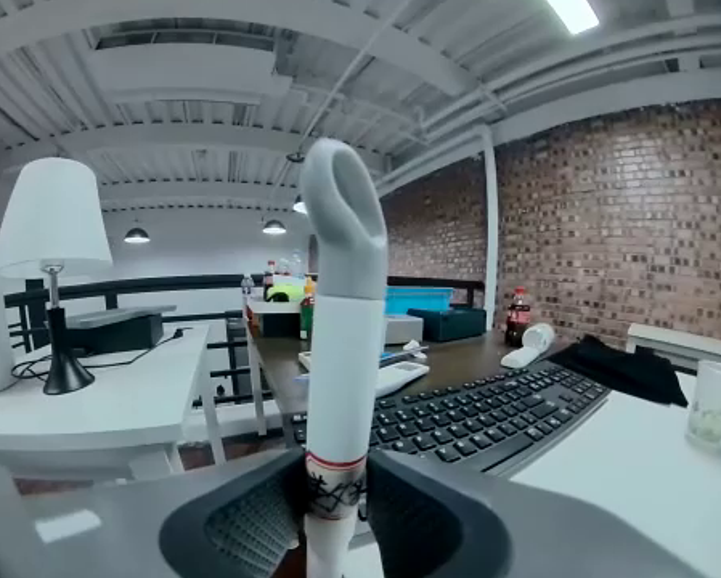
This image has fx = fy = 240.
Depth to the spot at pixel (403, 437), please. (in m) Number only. 0.176
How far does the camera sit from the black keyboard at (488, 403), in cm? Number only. 22.9
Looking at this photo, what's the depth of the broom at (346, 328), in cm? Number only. 7.5
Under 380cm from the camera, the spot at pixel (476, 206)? Yes
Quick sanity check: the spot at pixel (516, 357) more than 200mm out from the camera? Yes
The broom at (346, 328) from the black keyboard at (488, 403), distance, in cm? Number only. 23.9
